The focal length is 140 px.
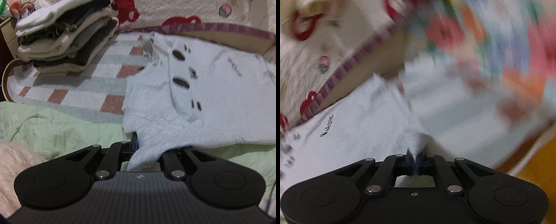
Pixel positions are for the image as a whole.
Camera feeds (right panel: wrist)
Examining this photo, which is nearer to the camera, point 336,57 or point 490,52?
point 490,52

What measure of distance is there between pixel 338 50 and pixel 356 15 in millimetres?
168

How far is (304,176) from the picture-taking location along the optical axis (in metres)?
0.24

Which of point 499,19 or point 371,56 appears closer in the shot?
point 499,19

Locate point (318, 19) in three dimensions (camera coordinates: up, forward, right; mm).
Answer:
(419, 374, -431)

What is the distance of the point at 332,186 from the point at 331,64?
611 mm

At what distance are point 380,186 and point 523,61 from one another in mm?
399

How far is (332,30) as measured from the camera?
422 millimetres

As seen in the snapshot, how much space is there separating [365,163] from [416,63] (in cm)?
53.6

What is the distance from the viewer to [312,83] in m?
0.50

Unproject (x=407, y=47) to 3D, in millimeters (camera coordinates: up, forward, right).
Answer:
(274, 536, -42)

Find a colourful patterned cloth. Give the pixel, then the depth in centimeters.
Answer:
(498, 37), 32.4 centimeters

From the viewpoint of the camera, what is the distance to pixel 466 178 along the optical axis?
0.220ft

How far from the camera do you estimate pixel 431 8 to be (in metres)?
0.42

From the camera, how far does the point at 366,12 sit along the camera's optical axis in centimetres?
42.1

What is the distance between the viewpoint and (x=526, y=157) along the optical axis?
0.499ft

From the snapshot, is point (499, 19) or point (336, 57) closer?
point (499, 19)

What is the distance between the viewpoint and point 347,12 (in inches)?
15.88
